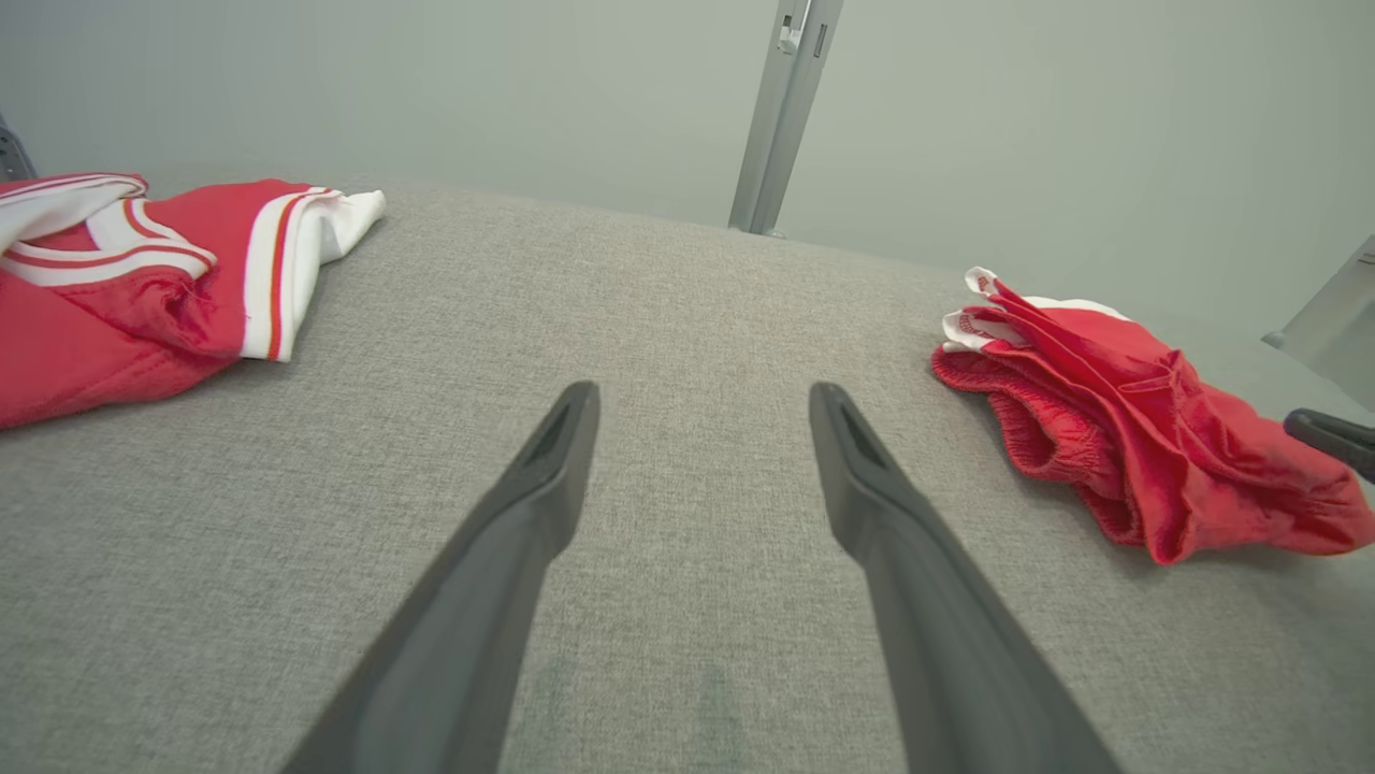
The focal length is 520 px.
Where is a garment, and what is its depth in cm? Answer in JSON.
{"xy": [1128, 430], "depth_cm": 21.3}
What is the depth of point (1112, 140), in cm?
68.6
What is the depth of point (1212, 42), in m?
0.611
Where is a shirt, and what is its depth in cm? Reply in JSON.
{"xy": [130, 281], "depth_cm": 19.2}
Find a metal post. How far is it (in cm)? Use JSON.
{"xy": [779, 119], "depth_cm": 67.2}
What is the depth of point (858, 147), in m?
0.695
